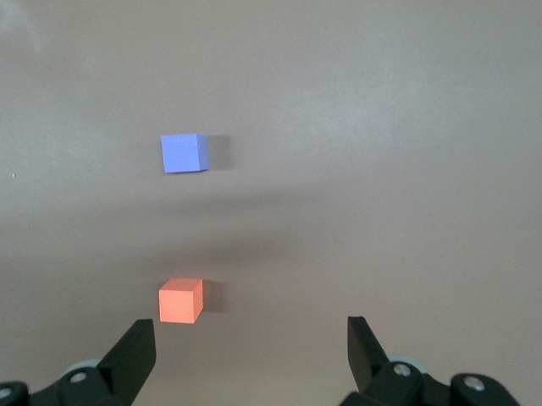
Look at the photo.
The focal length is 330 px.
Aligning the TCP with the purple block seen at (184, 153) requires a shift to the left.
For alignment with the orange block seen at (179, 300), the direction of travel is left.
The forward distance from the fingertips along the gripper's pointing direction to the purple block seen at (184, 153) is 0.379 meters.
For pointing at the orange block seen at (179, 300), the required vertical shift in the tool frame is down.
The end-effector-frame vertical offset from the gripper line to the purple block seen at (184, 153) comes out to 0.099 meters up.
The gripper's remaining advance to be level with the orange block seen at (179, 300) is 0.395 meters.
